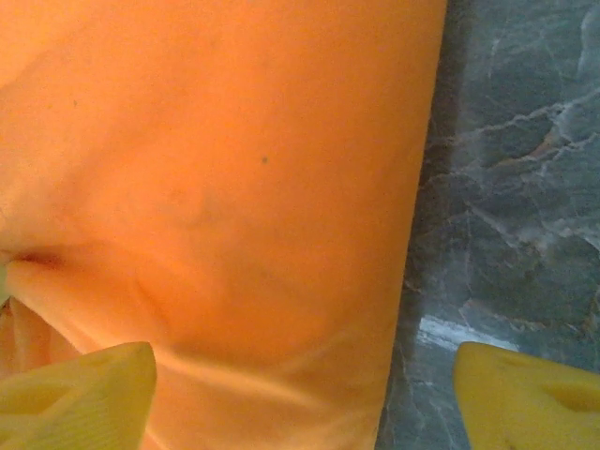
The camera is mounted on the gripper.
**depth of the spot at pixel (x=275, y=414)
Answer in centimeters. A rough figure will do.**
11 centimeters

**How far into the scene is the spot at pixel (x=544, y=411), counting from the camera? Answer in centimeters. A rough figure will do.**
6 centimeters

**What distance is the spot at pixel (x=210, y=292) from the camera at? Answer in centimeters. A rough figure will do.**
13 centimeters

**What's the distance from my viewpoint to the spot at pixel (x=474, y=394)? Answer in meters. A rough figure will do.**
0.08 meters

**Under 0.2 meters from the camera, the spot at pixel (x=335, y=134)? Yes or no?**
yes

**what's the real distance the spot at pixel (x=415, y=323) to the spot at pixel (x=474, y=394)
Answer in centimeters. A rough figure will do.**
4 centimeters

